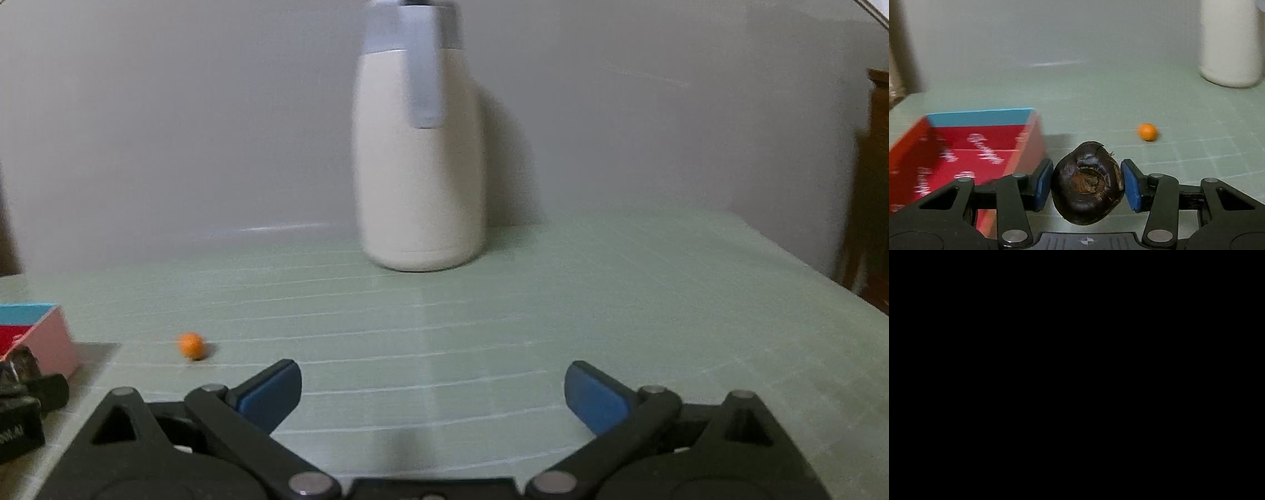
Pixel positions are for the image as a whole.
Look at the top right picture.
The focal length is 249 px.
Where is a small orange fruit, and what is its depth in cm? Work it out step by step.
Position in the image: (1147, 132)
Opposite edges: (1137, 132), (1158, 132)
Size in pixels = 1158 - 1137 = 21 px
Physical size ≈ 2.5 cm
Distance = focal length · physical size / size in pixels = 249 · 2.5 / 21 = 29.6 cm
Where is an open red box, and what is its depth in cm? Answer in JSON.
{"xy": [948, 167], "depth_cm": 27.1}
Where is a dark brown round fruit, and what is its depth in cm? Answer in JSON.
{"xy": [1087, 186], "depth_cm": 12.7}
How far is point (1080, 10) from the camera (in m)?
0.477
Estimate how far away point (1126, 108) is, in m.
0.365
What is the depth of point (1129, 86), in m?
0.436
